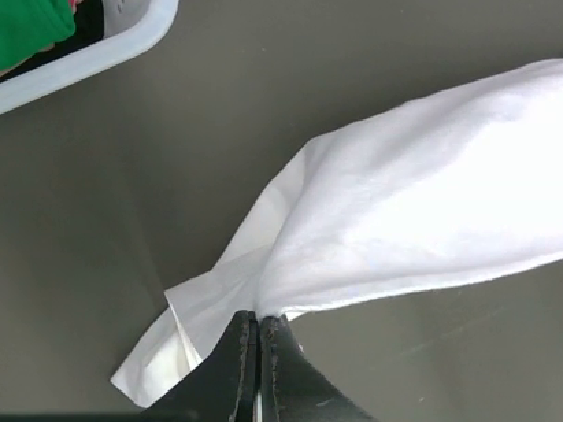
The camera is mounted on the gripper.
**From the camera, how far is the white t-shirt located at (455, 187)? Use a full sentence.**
From the lens, the white t-shirt located at (455, 187) is about 25.0 centimeters away.

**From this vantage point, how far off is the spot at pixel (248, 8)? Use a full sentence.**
The distance from the camera to the spot at pixel (248, 8) comes out to 40.0 centimeters.

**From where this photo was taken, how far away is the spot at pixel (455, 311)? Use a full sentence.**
The depth of the spot at pixel (455, 311) is 43.0 centimeters.

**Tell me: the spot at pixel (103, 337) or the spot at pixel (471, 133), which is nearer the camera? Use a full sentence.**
The nearer to the camera, of the spot at pixel (103, 337) and the spot at pixel (471, 133), is the spot at pixel (471, 133).

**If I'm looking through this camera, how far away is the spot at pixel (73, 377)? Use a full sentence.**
From the lens, the spot at pixel (73, 377) is about 37.3 centimeters away.

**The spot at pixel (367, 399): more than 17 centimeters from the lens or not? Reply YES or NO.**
YES

